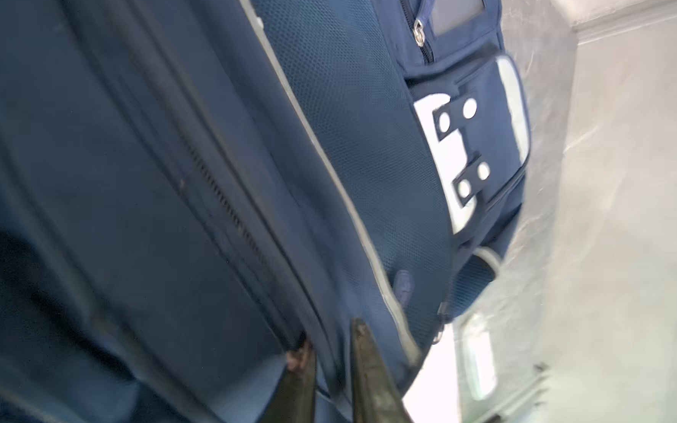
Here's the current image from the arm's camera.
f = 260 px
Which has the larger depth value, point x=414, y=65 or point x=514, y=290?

Point x=514, y=290.

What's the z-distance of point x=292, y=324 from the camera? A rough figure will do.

0.09 metres.

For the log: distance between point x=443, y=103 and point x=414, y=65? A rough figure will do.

0.04 metres.

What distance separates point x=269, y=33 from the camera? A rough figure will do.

0.09 metres.

